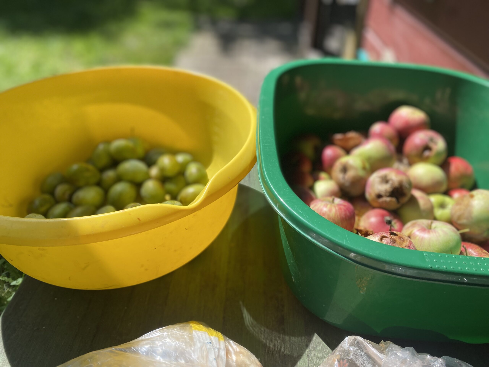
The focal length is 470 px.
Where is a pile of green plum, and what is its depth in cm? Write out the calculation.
Pixel: (119, 181)
Opposite edges: (30, 203), (204, 168)
Size in pixels = √((204 − 30)² + (203 − 168)²) = 177 px
True size ≈ 22.3 cm
Distance = focal length × true size / size in pixels = 470 × 22.3 / 177 = 59.2 cm
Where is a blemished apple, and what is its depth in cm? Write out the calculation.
Pixel: (434, 236)
Opposite edges: (404, 227), (461, 244)
Size in pixels = √((461 − 404)² + (244 − 227)²) = 59 px
True size ≈ 6.0 cm
Distance = focal length × true size / size in pixels = 470 × 6.0 / 59 = 47.8 cm
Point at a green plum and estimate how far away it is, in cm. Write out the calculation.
Pixel: (82, 174)
Opposite edges: (66, 172), (99, 175)
Size in pixels = √((99 − 66)² + (175 − 172)²) = 33 px
True size ≈ 4.2 cm
Distance = focal length × true size / size in pixels = 470 × 4.2 / 33 = 59.8 cm
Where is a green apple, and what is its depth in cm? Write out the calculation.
Pixel: (442, 207)
Opposite edges: (437, 194), (448, 222)
Size in pixels = √((448 − 437)² + (222 − 194)²) = 30 px
True size ≈ 3.7 cm
Distance = focal length × true size / size in pixels = 470 × 3.7 / 30 = 58.0 cm
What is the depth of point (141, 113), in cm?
63.9
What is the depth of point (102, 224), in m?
0.384
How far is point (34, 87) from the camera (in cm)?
57.5
